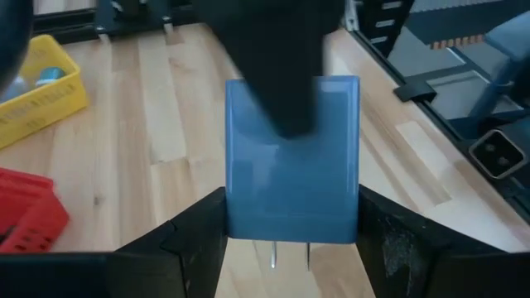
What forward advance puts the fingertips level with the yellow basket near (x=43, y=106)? 8.7 inches
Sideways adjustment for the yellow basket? 11.0 inches to the left
